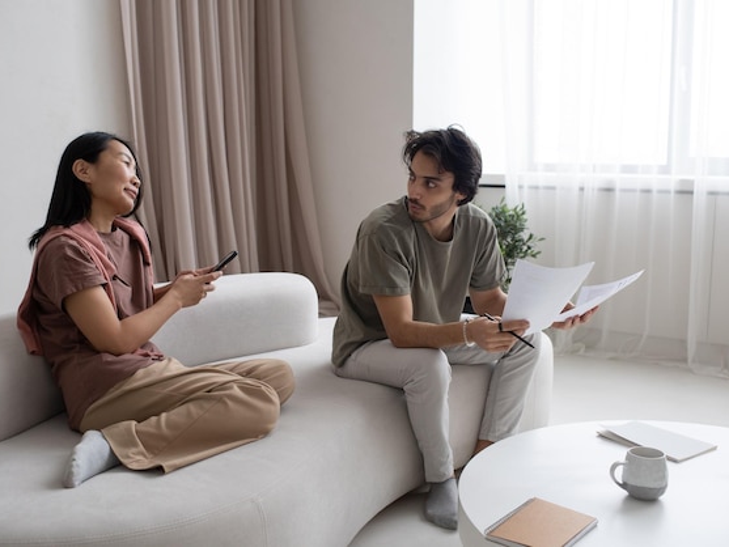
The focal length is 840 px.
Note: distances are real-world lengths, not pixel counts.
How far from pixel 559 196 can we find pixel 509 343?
6.28ft

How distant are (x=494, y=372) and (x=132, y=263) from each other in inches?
40.8

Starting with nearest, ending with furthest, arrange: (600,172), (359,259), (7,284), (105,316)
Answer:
(105,316) → (359,259) → (7,284) → (600,172)

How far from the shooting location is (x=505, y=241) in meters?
3.70

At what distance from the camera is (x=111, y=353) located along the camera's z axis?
193 cm

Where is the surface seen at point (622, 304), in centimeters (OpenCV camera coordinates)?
(116, 14, 379)

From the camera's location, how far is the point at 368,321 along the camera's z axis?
2313 mm

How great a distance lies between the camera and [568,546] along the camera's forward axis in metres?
1.39

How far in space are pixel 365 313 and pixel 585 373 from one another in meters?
1.59

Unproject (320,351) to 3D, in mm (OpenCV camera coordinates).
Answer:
(-136, 238, 2551)

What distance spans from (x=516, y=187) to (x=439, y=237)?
175cm

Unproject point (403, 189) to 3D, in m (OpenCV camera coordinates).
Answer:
(0.19, -0.41, 4.10)

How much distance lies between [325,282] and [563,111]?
1495 mm

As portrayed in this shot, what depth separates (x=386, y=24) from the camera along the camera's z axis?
4.03 meters

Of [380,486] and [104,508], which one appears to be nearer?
[104,508]

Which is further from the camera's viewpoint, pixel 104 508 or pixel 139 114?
pixel 139 114

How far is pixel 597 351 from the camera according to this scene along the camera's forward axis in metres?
3.86

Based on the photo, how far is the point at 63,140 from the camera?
3.37 m

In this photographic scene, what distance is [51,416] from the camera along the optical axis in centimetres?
206

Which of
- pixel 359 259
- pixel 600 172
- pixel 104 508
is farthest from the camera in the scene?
pixel 600 172

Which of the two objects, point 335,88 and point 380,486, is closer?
point 380,486

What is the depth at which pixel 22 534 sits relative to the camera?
4.80 ft

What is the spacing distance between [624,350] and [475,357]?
1685mm
